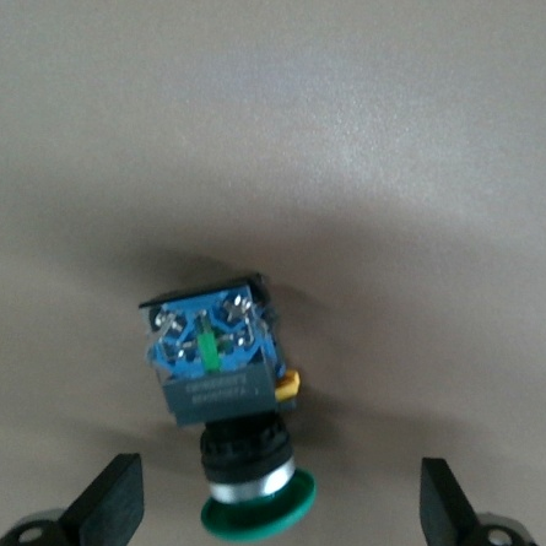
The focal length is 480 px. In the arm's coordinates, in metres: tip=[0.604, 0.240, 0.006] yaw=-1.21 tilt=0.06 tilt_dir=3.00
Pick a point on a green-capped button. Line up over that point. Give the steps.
Green-capped button: at (222, 369)
Where the gripper would land: (285, 469)
Offset right in the image ≈ -0.016 m
Offset up in the image ≈ 0.042 m
Image right, in the arm's axes = (cos(yaw), sin(yaw)) = (cos(-1.21), sin(-1.21)) = (0.353, -0.936)
Image up, in the arm's axes = (-sin(yaw), cos(yaw)) = (0.936, 0.353)
Move = offset right * image right + offset up * image up = -0.016 * (0.353, -0.936) + 0.042 * (0.936, 0.353) = (0.034, 0.030) m
Goal = tip + move = (0.604, 0.240) + (0.034, 0.030) = (0.638, 0.270) m
Length of the move = sqrt(0.034^2 + 0.030^2) = 0.045 m
Lined up before moving (within 0.02 m)? 0.045 >= 0.02, so no
